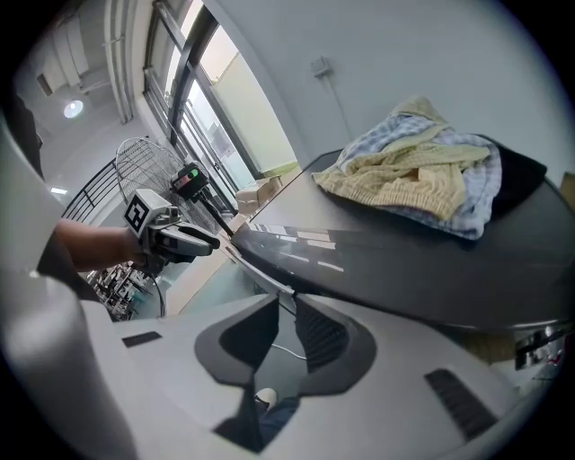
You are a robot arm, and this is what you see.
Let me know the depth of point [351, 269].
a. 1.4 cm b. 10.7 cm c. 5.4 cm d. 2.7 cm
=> b
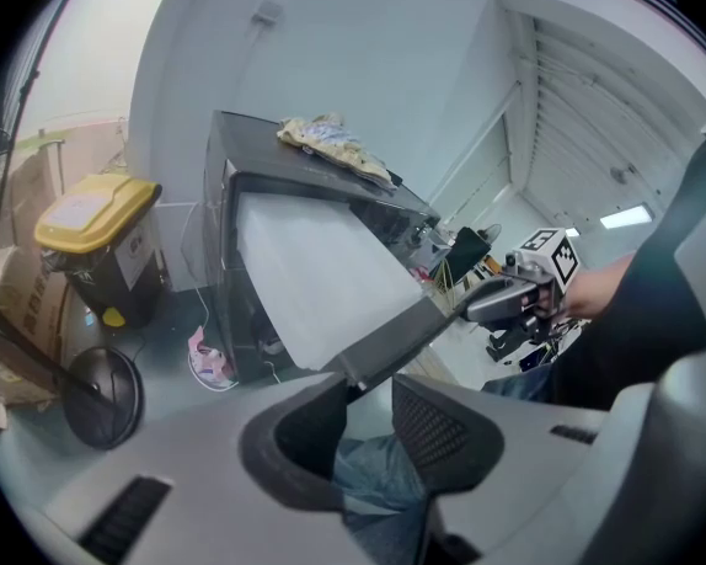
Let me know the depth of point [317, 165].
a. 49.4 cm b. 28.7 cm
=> b
